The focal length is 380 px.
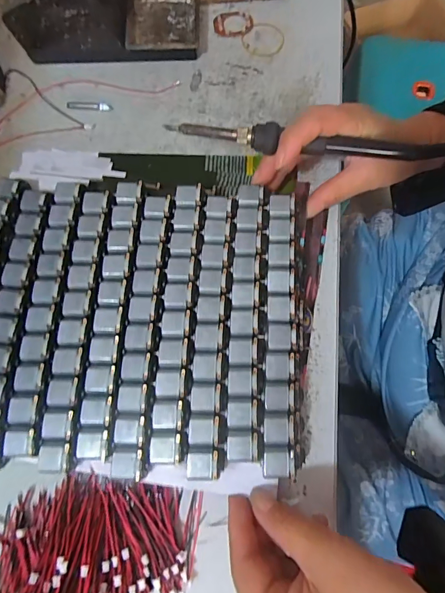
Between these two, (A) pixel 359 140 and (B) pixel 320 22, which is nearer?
(A) pixel 359 140

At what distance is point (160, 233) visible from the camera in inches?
11.17

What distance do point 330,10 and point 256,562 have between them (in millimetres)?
479

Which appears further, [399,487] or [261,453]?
[399,487]

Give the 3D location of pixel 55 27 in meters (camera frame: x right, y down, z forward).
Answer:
(-0.167, -0.272, 0.384)

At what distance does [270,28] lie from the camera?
367 mm

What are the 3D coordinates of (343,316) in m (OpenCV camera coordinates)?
(0.138, 0.023, 0.425)

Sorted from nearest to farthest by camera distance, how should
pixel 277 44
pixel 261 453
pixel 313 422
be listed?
pixel 261 453
pixel 313 422
pixel 277 44

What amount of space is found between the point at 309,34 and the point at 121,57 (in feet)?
0.612

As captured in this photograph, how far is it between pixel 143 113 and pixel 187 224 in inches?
5.61

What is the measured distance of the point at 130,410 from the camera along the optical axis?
25.7cm

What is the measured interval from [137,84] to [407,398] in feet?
1.300

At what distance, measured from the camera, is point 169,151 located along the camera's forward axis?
0.341 m

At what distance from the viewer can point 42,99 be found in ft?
1.184

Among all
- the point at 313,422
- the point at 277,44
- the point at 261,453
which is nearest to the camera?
the point at 261,453

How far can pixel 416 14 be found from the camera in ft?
3.939

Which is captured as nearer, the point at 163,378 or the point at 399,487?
the point at 163,378

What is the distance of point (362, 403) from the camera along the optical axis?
1.380 feet

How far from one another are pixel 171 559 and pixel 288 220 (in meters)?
0.237

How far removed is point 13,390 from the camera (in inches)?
10.42

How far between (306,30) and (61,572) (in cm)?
47.9

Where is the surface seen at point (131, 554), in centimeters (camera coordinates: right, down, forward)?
(-5.5, 15.9, 24.9)

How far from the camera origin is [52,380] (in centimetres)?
26.5
